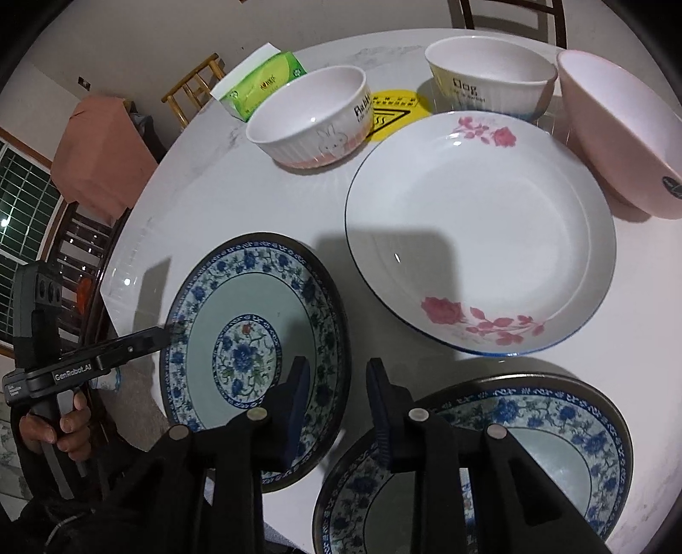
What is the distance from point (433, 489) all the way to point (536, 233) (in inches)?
6.26

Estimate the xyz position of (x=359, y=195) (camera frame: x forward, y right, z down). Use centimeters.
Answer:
(15.9, 1.4, -6.4)

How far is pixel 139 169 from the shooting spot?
1.451 meters

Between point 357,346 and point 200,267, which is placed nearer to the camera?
point 357,346

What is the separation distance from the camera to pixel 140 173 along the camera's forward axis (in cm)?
148.1

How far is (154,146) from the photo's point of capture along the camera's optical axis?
1.760 m

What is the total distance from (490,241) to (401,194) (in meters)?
0.068

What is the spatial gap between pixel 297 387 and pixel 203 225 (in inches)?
10.26

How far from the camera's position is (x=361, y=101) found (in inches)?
6.06

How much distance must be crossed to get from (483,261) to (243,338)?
0.177m

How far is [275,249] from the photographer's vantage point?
0.186 metres

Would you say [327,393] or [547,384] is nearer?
[547,384]

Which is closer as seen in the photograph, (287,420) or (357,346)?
(287,420)

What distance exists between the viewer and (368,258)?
14.5 centimetres

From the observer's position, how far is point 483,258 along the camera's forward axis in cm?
14.0

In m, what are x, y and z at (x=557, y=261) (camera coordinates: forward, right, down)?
(0.117, 0.135, -0.020)

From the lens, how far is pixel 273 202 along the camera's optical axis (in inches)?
9.17
